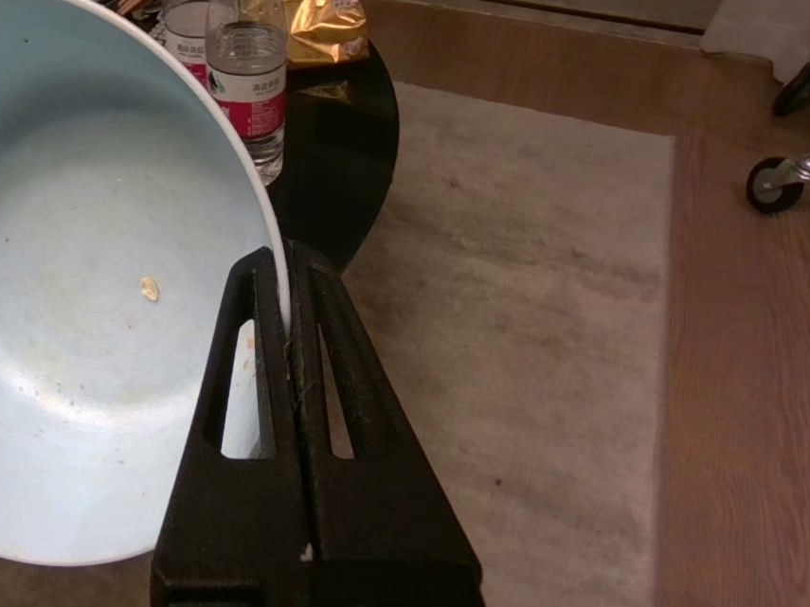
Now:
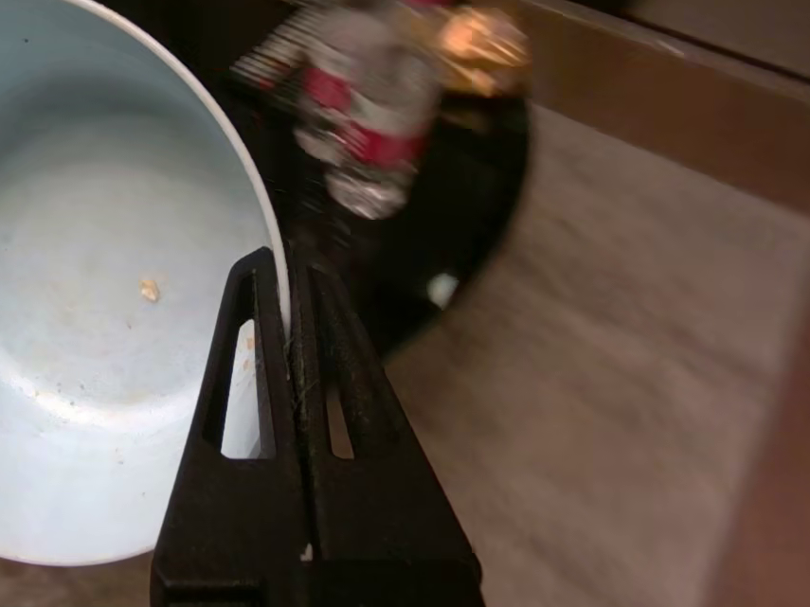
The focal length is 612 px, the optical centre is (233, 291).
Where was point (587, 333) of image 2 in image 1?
[496, 276]
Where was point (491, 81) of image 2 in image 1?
[339, 49]
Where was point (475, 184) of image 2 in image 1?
[349, 143]
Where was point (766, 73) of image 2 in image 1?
[588, 20]
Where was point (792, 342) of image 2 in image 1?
[670, 242]
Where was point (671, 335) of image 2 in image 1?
[568, 260]
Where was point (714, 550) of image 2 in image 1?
[654, 444]
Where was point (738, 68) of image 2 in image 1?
[564, 20]
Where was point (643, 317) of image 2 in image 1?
[541, 250]
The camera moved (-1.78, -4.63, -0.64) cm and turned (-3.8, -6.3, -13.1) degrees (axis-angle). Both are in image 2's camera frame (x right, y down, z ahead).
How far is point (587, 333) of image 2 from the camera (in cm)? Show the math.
Same point in image 1: (496, 276)
Lens distortion: small
Corrected for the turn = (496, 276) rotated by (3.8, 6.3, 13.1) degrees = (581, 305)
Disparity in y = 305 − 333 = -28 px
Pixels from centre = 305 − 291 = 14 px
Depth = (focal length × move down − pixels from centre × move ahead) ÷ disparity = (612 × (-4.63) − 14 × (-0.64)) ÷ (-28) = (-2833.56 − (-8.96)) ÷ (-28) = -2824.6 ÷ (-28) = 100.9 cm
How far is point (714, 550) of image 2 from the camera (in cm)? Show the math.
Same point in image 1: (654, 444)
Lens distortion: small
Corrected for the turn = (654, 444) rotated by (3.8, 6.3, 13.1) degrees = (705, 517)
Disparity in y = 517 − 550 = -33 px
Pixels from centre = 517 − 291 = 226 px
Depth = (focal length × move down − pixels from centre × move ahead) ÷ disparity = (612 × (-4.63) − 226 × (-0.64)) ÷ (-33) = (-2833.56 − (-144.64)) ÷ (-33) = -2688.92 ÷ (-33) = 81.5 cm
